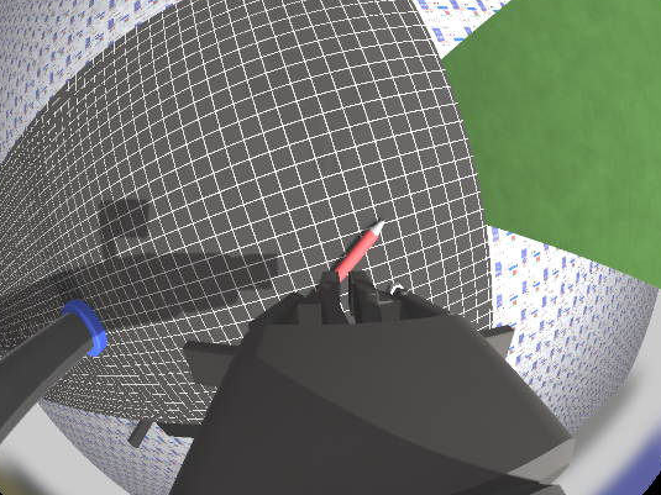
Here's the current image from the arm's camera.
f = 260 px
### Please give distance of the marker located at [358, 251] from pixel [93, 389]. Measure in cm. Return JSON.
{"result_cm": 55.4}

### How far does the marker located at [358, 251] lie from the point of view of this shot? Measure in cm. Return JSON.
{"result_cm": 23.6}

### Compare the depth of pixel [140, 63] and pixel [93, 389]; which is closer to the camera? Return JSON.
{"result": "pixel [140, 63]"}

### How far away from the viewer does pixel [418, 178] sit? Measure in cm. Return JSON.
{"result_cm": 23.4}

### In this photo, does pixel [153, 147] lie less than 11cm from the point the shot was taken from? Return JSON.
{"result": false}

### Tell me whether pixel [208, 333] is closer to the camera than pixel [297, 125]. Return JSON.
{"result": false}

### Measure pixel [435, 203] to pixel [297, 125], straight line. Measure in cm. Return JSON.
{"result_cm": 15.3}

